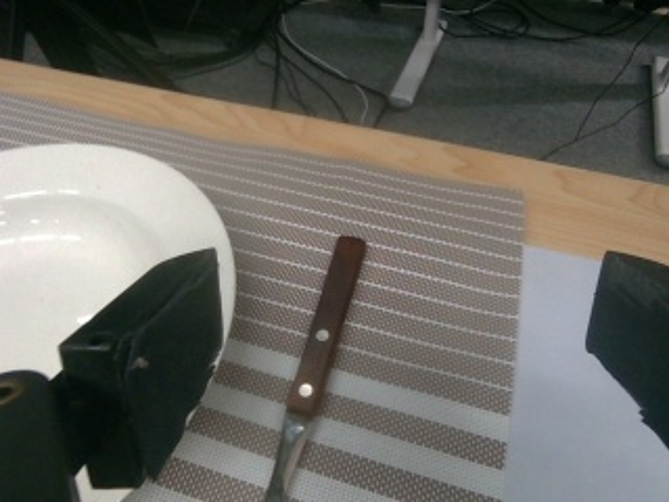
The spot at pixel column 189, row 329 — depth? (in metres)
0.079m
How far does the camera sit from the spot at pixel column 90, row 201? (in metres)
0.247m
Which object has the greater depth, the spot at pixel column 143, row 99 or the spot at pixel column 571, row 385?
the spot at pixel column 143, row 99
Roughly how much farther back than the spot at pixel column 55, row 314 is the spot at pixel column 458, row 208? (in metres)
0.048m
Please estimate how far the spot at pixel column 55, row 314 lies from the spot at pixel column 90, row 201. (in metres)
0.061m
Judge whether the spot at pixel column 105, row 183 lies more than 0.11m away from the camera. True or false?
true
